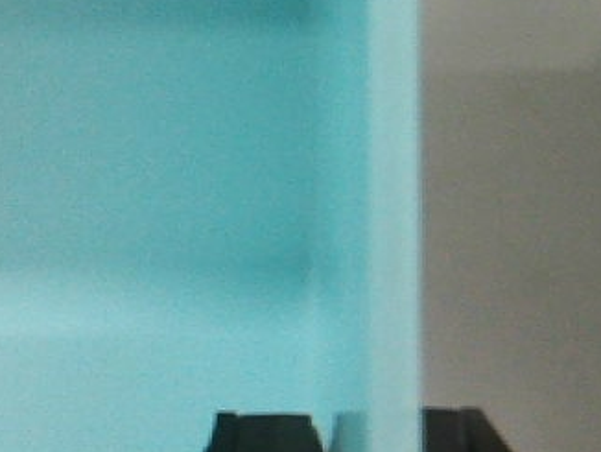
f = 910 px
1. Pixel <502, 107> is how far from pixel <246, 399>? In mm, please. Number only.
1401
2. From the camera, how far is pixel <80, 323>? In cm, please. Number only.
21.6
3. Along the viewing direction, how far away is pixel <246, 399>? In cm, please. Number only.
20.9
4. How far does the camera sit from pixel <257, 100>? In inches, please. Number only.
8.5
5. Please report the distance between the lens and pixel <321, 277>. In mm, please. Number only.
185
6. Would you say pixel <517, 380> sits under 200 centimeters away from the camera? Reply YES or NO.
YES
